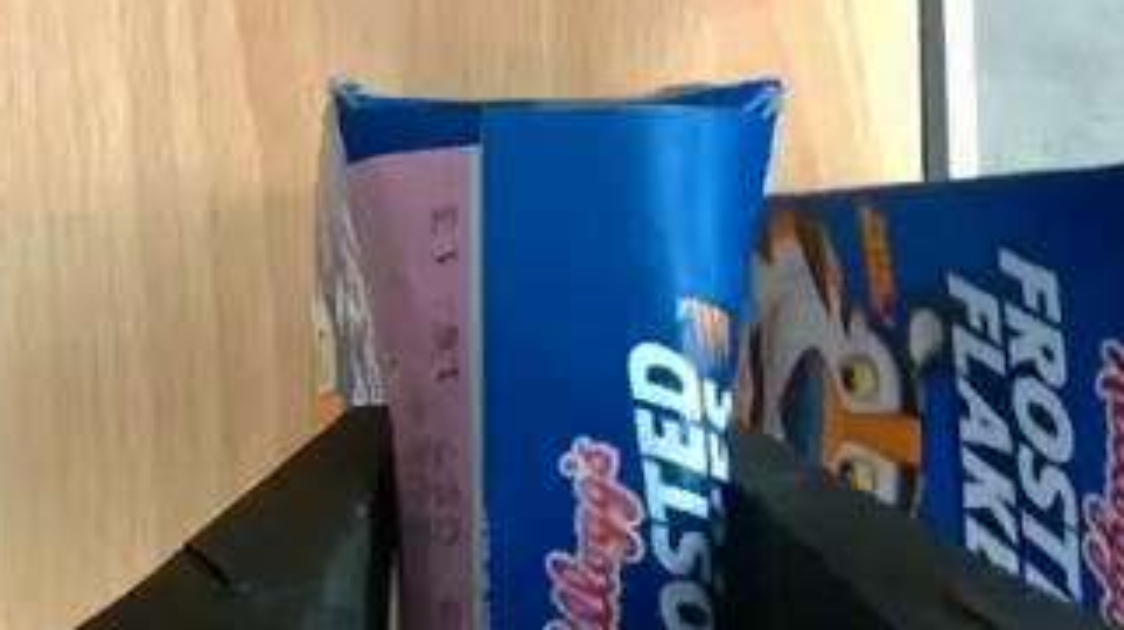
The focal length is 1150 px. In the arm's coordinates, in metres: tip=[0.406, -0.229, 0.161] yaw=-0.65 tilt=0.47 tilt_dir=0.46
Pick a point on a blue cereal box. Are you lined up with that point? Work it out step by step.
Blue cereal box: at (572, 351)
Going straight down, the gripper lands at: (563, 468)
Gap right in the picture ≈ -0.007 m
Gap up in the picture ≈ 0.011 m
Picture right, in the arm's axes = (cos(yaw), sin(yaw)) = (cos(-0.65), sin(-0.65)) = (0.796, -0.605)
Picture up, in the arm's axes = (-sin(yaw), cos(yaw)) = (0.605, 0.796)
Move = gap right × picture right + gap up × picture up = -0.007 × (0.796, -0.605) + 0.011 × (0.605, 0.796) = (0.001, 0.013) m
Target = tip + move = (0.406, -0.229) + (0.001, 0.013) = (0.407, -0.216) m
Distance to move = √(0.001² + 0.013²) = 0.013 m
Lined up (within 0.02 m)? 0.013 < 0.02, so yes
